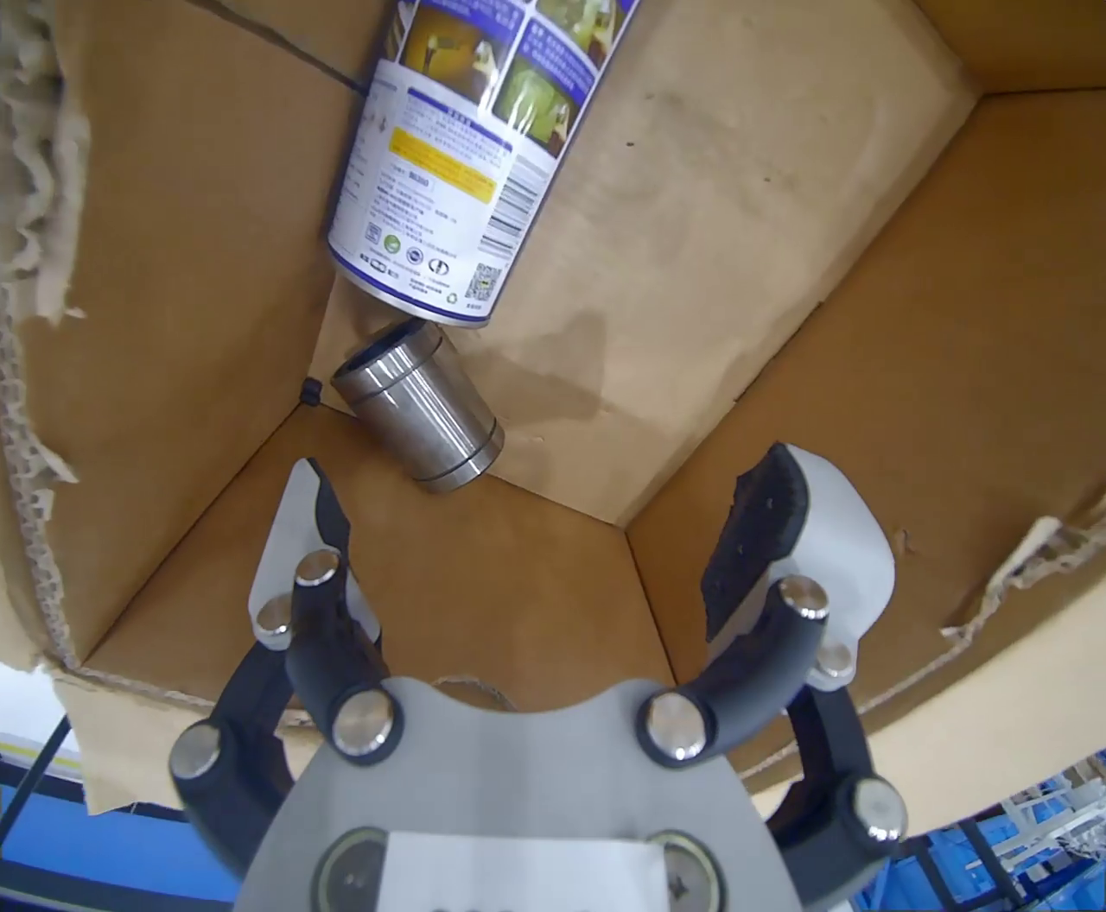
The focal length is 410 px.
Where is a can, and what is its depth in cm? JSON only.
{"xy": [481, 93], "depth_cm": 10.3}
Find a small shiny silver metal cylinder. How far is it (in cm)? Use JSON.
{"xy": [404, 384], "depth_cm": 16.4}
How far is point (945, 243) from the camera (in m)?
0.16
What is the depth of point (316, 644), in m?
0.07
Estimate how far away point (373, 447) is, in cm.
21.4
